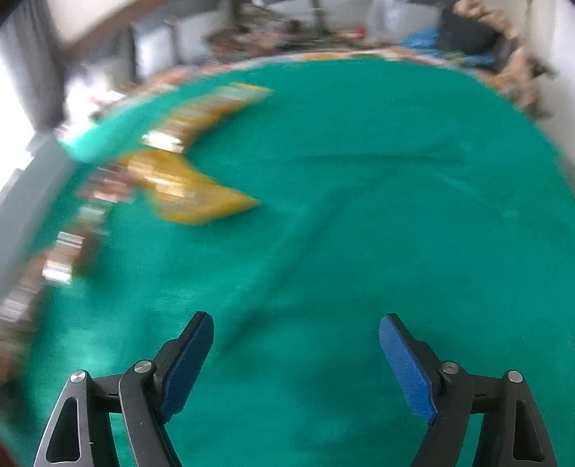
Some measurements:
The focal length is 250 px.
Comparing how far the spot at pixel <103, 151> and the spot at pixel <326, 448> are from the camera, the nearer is the spot at pixel <326, 448>.
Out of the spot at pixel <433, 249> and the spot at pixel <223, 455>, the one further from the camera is the spot at pixel <433, 249>.
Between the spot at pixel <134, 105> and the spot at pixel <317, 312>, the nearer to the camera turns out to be the spot at pixel <317, 312>.
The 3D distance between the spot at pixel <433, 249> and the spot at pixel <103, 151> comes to 46.2 centimeters.
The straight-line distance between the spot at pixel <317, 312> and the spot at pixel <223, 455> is 9.4 centimeters.
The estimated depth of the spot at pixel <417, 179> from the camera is 17.5 centimeters.
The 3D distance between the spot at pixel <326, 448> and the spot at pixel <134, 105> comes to 65.0 centimeters.
